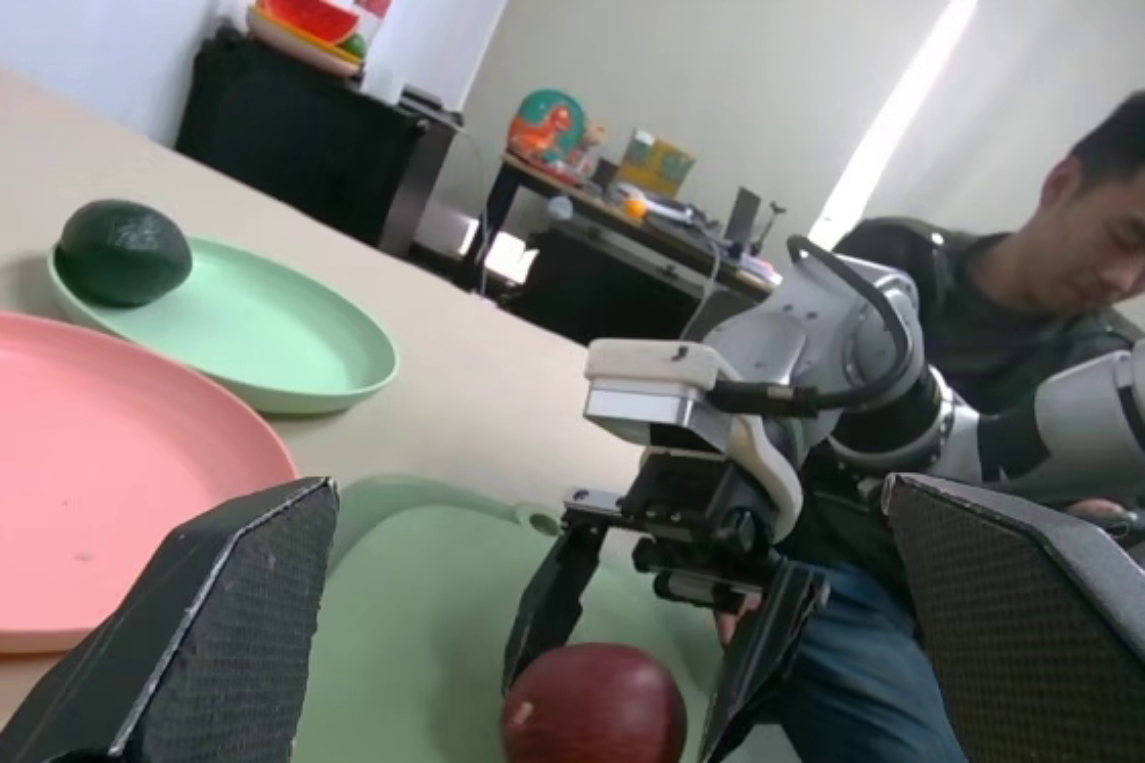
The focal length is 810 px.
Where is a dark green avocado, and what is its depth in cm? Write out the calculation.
Position in the image: (123, 254)
Edge pixels: (123, 201), (123, 305)
Span in pixels = 305 - 201 = 104 px
Actual span ~ 5.4 cm
Distance = focal length * actual span / span in pixels = 810 * 5.4 / 104 = 42.1 cm
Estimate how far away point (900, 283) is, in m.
0.34
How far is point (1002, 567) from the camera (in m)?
0.08
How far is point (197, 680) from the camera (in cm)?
6.4
